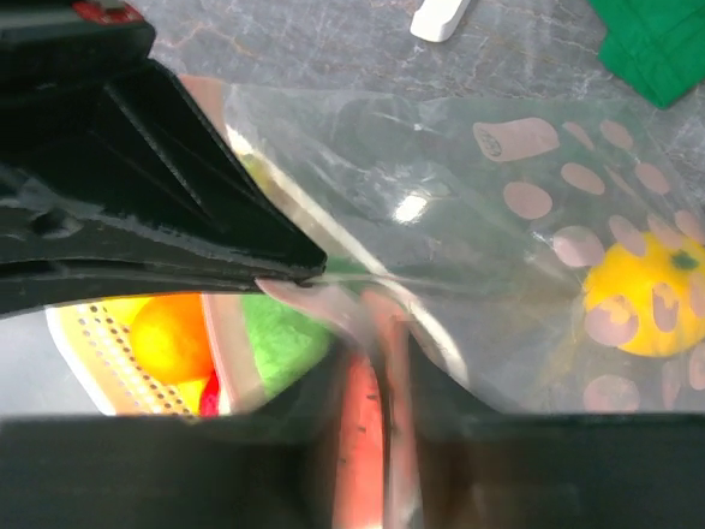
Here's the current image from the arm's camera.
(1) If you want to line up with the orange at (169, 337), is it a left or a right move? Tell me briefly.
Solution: For alignment with the orange at (169, 337), the direction of travel is left.
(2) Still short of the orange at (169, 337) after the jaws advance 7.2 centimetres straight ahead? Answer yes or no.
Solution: yes
